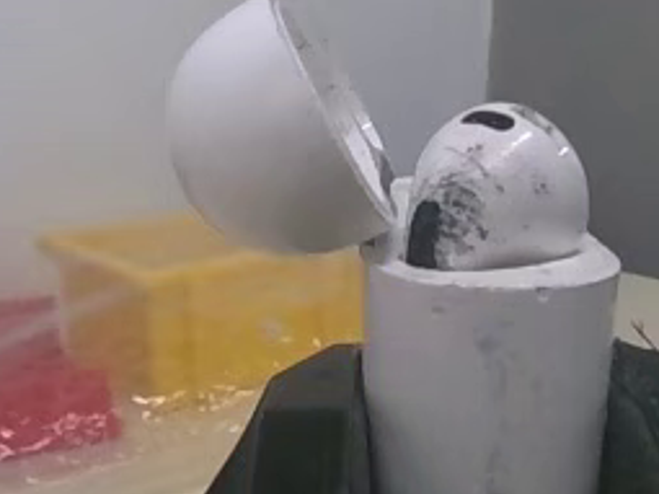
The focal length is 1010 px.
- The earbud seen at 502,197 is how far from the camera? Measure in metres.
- 0.076 metres.
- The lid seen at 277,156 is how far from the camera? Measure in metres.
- 0.076 metres.
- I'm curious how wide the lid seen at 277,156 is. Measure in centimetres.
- 1.5 centimetres wide.
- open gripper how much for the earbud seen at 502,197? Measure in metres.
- 0.014 metres or so.
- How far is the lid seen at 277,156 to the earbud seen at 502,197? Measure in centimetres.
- 1.7 centimetres
